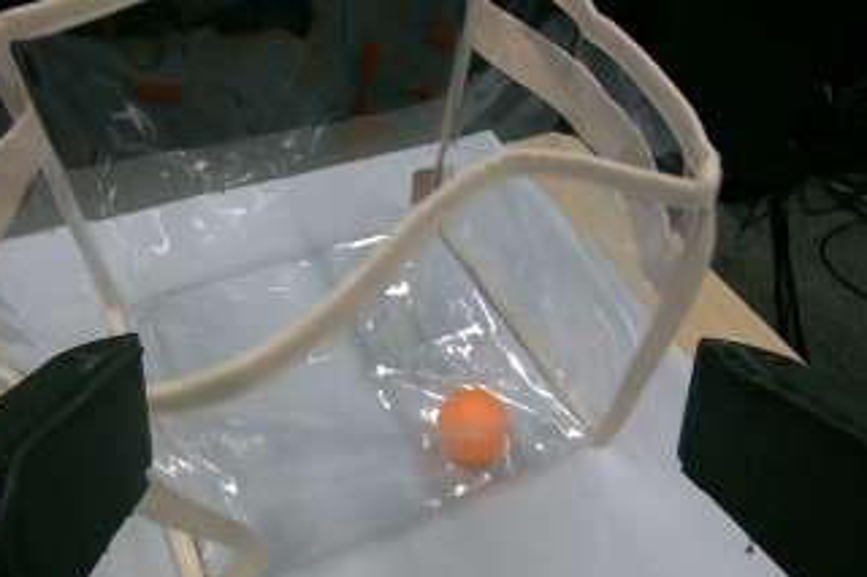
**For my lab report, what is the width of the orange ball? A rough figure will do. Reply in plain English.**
About 0.04 m, judging by the image.

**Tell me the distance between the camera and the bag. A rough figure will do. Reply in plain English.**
The camera is 0.46 m from the bag.

